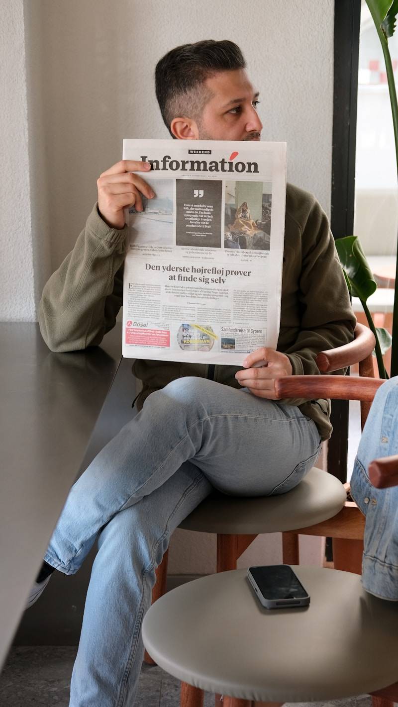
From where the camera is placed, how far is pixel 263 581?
92 centimetres

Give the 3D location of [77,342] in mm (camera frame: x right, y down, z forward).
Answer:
(-240, -21, 1391)

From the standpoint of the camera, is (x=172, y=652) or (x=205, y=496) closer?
(x=172, y=652)

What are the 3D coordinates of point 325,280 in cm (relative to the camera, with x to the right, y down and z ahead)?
(25, -15, 141)

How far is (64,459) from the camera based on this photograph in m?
0.81

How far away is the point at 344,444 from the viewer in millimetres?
1976

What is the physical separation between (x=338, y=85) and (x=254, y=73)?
227 millimetres

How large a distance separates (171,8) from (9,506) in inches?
56.8

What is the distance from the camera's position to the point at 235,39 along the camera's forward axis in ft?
5.64

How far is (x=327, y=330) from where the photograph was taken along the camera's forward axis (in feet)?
4.65

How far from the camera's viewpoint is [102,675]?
3.23 ft

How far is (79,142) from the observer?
1772 mm

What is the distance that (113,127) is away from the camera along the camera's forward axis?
1.77 m

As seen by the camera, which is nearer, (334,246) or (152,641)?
(152,641)

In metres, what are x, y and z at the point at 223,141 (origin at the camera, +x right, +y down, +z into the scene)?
(0.04, -0.35, 1.16)

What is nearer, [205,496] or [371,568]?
[371,568]

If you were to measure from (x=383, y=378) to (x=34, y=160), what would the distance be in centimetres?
101

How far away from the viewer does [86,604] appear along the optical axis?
1.04 metres

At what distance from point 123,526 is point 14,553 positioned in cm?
50

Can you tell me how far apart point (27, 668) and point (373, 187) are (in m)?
1.50

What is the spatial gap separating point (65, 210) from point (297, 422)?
90cm

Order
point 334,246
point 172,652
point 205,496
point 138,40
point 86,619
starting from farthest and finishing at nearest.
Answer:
point 138,40 → point 334,246 → point 205,496 → point 86,619 → point 172,652

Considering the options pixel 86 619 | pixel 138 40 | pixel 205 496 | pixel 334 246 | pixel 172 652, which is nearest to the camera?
pixel 172 652
